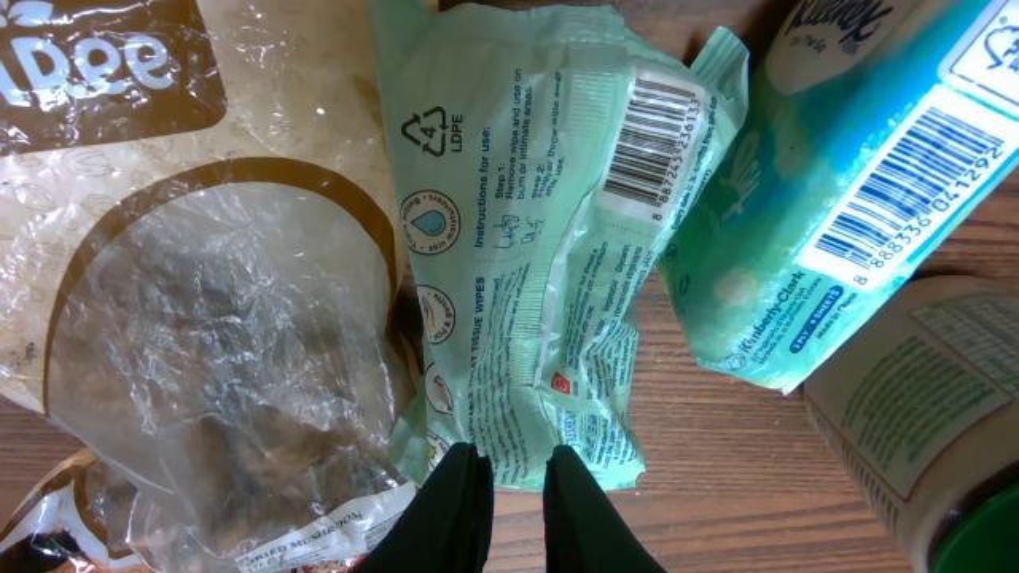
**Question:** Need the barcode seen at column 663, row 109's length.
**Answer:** Approximately 2.6 centimetres.

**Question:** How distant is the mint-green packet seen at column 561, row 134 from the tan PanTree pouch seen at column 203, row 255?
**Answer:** My estimate is 8.5 centimetres.

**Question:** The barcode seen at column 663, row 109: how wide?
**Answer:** Around 1.4 centimetres across.

